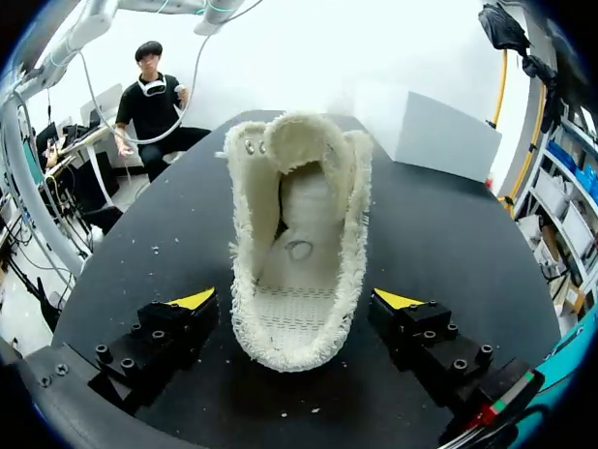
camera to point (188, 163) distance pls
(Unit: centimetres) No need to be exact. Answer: 31 centimetres
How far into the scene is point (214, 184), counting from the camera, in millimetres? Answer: 253 millimetres
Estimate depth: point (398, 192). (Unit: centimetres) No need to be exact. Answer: 26 centimetres
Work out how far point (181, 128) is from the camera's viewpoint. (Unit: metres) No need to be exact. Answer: 1.08 metres
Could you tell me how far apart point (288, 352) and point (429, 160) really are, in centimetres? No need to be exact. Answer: 41 centimetres
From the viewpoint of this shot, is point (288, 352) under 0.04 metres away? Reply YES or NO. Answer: NO
